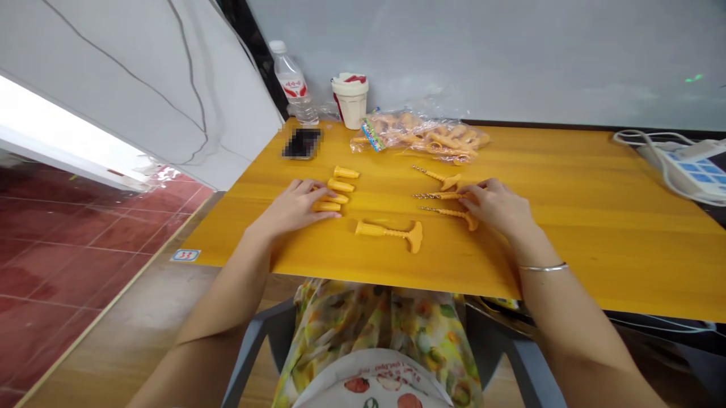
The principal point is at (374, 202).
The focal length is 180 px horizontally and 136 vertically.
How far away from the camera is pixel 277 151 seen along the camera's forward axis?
47.7cm

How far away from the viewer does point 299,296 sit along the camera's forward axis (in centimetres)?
52.2

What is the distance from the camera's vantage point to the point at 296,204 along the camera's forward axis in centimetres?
27.4

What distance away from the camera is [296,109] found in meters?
0.509

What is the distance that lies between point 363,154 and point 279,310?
1.879ft

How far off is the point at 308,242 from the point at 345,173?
20.8 centimetres

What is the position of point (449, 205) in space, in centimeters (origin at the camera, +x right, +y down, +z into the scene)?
(15.3, 0.7, 36.3)

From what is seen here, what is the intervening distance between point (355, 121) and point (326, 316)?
2.178 ft

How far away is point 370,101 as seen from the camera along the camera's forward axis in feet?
1.744

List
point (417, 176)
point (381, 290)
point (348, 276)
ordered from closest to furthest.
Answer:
1. point (348, 276)
2. point (417, 176)
3. point (381, 290)

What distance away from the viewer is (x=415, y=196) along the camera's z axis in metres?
0.377

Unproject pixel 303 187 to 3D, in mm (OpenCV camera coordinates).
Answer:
(-119, -33, 303)

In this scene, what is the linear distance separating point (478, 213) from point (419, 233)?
0.109 meters

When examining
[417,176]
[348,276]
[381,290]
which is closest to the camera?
[348,276]

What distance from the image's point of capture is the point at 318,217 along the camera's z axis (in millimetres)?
303

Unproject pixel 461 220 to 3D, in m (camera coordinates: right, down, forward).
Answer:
(0.172, 0.046, 0.351)

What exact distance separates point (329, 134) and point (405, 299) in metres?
0.630

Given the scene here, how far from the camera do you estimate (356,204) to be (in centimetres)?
37.3

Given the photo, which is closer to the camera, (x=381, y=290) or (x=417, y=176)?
(x=417, y=176)

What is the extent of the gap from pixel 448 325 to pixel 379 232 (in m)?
0.349

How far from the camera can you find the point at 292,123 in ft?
1.858

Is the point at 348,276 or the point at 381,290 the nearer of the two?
the point at 348,276
